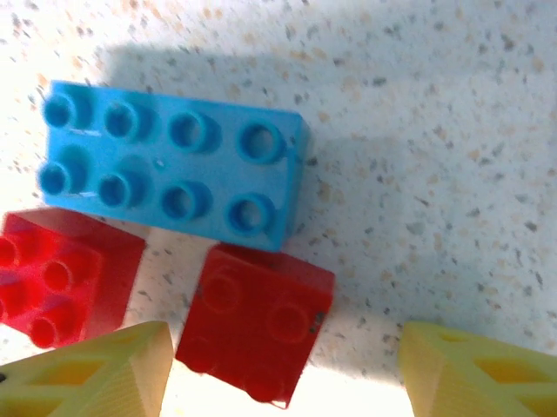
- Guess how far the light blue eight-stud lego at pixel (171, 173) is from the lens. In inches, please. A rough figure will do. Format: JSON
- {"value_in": 3}
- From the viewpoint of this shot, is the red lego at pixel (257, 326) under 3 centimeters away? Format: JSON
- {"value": false}
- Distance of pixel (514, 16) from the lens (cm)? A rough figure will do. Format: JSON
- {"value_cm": 8}
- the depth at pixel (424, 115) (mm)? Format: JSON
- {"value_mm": 86}
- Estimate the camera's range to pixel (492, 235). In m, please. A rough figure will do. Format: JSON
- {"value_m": 0.09}
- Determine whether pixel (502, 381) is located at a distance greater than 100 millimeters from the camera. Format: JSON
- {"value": false}
